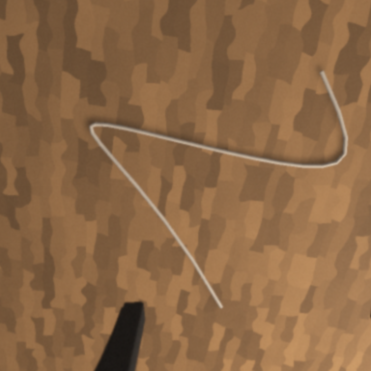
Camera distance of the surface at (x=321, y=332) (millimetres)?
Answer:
328mm
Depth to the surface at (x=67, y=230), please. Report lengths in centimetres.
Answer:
31cm
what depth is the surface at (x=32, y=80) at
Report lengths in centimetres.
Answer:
27cm
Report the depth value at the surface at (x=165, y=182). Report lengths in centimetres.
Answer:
29cm
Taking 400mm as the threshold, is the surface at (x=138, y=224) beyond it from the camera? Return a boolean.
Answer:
false
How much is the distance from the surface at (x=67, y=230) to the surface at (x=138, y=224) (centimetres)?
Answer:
6cm
